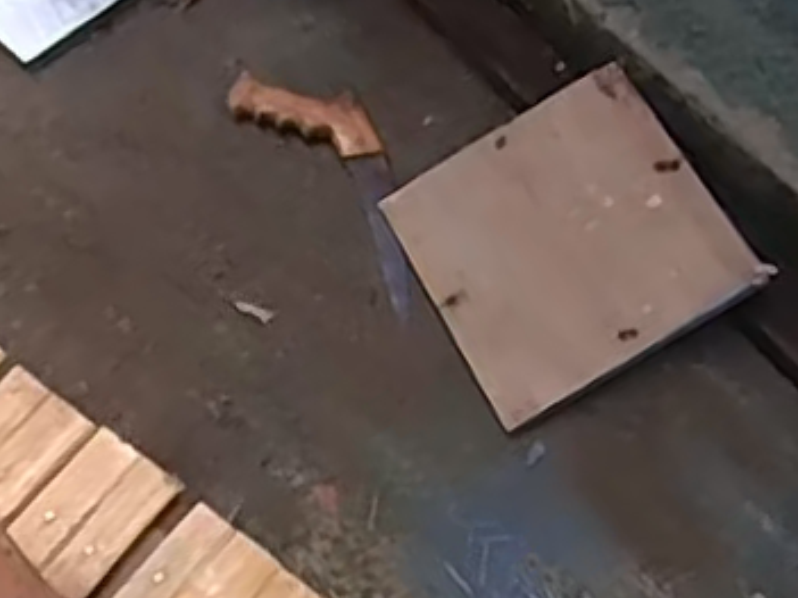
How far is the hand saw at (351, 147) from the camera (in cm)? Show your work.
Endpoints: (237, 75), (412, 288)
Real span ≈ 25.6 cm
Span in the image = sqrt((412 - 237)^2 + (288 - 75)^2) = 276 px
Focal length ≈ 1270 px
Distance from the camera = focal length * real span / span in the image = 1270 * 25.6 / 276 = 117.8 cm
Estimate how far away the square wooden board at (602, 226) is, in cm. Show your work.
Endpoints: (441, 321), (697, 173)
Real span ≈ 25.6 cm
Span in the image = sqrt((697 - 441)^2 + (321 - 173)^2) = 296 px
Distance from the camera = focal length * real span / span in the image = 1270 * 25.6 / 296 = 109.8 cm
